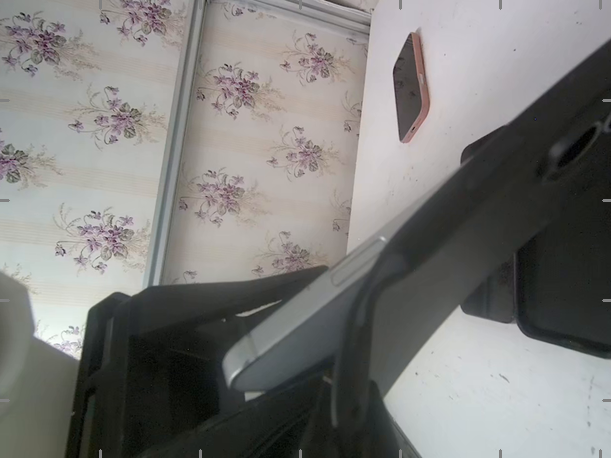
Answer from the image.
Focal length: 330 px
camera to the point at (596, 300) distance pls 17.2 cm
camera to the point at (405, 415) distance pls 39.2 cm
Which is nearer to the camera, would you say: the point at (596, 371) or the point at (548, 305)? the point at (596, 371)
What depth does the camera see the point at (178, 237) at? 74.5 cm
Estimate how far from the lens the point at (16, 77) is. 70.0 cm
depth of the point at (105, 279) 72.3 cm
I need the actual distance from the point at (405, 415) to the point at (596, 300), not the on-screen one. 27.9 cm
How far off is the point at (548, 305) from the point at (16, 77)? 93.2 cm
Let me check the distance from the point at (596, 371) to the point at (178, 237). 71.7 cm
